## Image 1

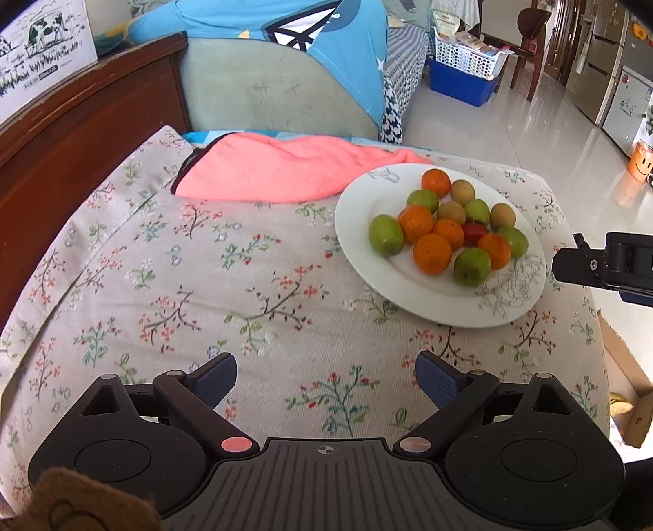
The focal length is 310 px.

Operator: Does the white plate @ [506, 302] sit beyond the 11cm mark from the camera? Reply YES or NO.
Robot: YES.
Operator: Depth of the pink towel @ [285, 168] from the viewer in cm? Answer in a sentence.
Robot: Looking through the camera, the pink towel @ [285, 168] is about 30.2cm away.
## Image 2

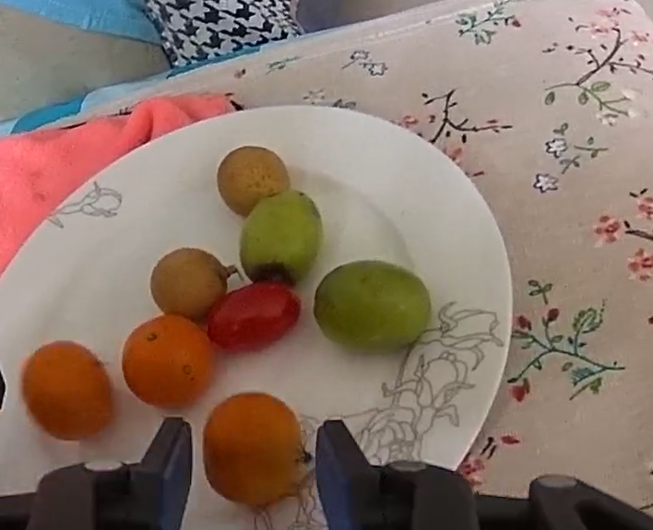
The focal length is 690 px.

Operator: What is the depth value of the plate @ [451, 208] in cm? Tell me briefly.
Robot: Looking through the camera, the plate @ [451, 208] is about 23.5cm away.
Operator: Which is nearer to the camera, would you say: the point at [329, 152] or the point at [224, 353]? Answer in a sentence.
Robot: Looking at the point at [329, 152] and the point at [224, 353], the camera sits closer to the point at [224, 353].
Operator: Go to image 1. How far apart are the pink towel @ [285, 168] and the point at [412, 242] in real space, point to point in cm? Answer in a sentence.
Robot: In the real scene, the pink towel @ [285, 168] and the point at [412, 242] are separated by 15.2cm, point to point.
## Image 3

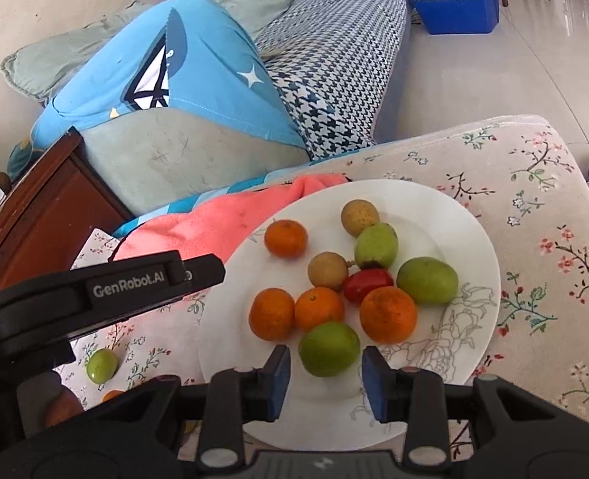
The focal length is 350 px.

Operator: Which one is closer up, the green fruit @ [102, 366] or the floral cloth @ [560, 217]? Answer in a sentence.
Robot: Between the green fruit @ [102, 366] and the floral cloth @ [560, 217], the one more in the foreground is the floral cloth.
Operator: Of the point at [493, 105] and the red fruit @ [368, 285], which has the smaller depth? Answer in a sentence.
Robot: From the camera's viewpoint, the closer of the point at [493, 105] and the red fruit @ [368, 285] is the red fruit @ [368, 285].
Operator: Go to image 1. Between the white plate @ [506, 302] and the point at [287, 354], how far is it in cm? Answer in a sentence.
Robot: In the real scene, the point at [287, 354] and the white plate @ [506, 302] are separated by 17.5cm, point to point.
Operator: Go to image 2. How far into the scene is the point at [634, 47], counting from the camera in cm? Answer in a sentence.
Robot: From where the picture was taken, the point at [634, 47] is about 28.4cm away.
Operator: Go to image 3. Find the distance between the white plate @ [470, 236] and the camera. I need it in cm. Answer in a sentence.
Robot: The distance from the camera to the white plate @ [470, 236] is 20.5cm.
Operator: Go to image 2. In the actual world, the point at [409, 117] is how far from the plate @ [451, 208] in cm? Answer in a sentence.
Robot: The actual distance between the point at [409, 117] and the plate @ [451, 208] is close to 7.3cm.
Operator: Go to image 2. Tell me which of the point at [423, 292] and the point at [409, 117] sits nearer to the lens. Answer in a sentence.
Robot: Of the two, the point at [423, 292] and the point at [409, 117], the one nearest the camera is the point at [423, 292].
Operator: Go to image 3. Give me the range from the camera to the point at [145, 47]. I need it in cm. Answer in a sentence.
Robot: From where the picture was taken, the point at [145, 47] is about 32.5cm away.
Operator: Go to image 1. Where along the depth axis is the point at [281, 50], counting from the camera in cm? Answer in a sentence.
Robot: The z-distance from the camera to the point at [281, 50] is 32.5cm.
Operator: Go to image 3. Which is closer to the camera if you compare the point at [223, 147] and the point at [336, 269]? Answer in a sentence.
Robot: Comparing how far the point at [223, 147] and the point at [336, 269] are from the camera, the nearer is the point at [336, 269].
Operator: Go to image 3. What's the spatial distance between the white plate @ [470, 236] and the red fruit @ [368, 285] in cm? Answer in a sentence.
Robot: The distance separating the white plate @ [470, 236] and the red fruit @ [368, 285] is roughly 7.4cm.
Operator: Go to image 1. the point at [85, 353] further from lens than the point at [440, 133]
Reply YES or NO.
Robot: NO.
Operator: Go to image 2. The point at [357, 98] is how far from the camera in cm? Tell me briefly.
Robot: The scene depth at the point at [357, 98] is 31.0cm.
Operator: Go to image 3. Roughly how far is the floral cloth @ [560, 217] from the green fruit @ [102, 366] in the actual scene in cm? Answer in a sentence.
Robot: Taking depth into account, the floral cloth @ [560, 217] and the green fruit @ [102, 366] are 39.8cm apart.
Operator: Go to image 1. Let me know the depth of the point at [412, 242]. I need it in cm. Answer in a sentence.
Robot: The range from the camera to the point at [412, 242] is 24.9cm.
